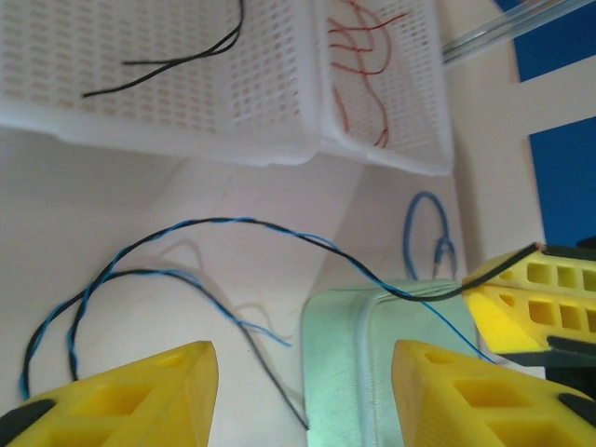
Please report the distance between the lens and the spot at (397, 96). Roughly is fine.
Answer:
56 centimeters
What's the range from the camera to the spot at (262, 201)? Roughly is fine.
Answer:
41 centimeters
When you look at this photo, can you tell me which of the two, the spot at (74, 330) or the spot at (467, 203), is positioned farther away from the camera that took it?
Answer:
the spot at (467, 203)
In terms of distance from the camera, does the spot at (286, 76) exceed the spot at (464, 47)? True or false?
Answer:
false
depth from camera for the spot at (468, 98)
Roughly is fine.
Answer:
82 centimeters
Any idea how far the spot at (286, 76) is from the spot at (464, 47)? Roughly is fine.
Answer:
65 centimeters
